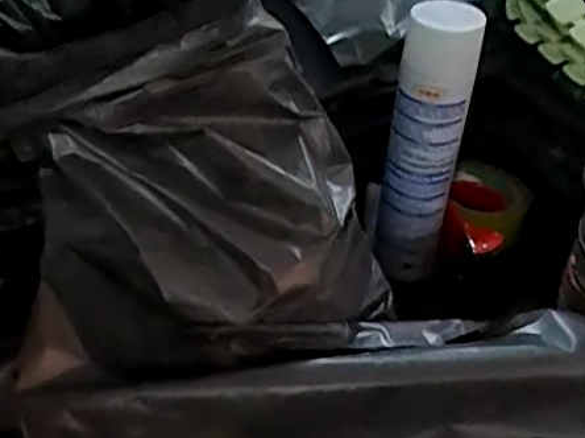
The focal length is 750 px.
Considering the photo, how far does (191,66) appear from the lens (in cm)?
48.9

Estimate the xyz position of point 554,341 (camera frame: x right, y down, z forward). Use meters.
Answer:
(0.185, 0.086, 0.534)

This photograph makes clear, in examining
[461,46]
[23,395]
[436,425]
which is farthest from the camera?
[461,46]

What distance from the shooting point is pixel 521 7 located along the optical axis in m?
0.776

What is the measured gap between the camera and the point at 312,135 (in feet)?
1.875

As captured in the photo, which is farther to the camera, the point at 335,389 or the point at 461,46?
the point at 461,46

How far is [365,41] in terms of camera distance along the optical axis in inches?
28.18

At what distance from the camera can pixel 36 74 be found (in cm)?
47.0

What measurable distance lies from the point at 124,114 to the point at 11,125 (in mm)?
93

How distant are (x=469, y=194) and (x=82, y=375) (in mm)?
523

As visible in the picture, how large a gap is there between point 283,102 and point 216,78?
52mm

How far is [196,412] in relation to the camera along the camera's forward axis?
1.655 ft

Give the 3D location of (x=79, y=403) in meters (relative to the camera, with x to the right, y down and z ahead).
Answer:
(-0.141, 0.122, 0.492)

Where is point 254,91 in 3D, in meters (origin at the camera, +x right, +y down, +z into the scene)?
(-0.026, -0.090, 0.525)

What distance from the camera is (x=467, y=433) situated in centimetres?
55.9

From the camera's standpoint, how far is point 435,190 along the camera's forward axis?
27.97 inches

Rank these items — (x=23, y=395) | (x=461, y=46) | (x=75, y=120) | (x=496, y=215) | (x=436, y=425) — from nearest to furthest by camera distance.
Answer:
(x=75, y=120)
(x=23, y=395)
(x=436, y=425)
(x=461, y=46)
(x=496, y=215)

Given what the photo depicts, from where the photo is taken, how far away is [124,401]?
49.2 centimetres

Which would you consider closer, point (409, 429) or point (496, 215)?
point (409, 429)

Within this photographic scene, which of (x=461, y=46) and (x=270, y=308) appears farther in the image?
(x=461, y=46)

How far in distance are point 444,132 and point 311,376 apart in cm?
26.7

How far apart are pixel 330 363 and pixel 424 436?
0.343 feet

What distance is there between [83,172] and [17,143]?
72 mm
